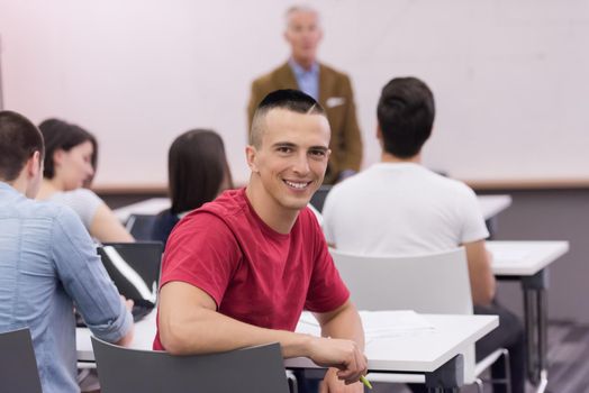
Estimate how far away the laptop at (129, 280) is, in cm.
441.6
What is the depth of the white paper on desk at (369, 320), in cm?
380.0
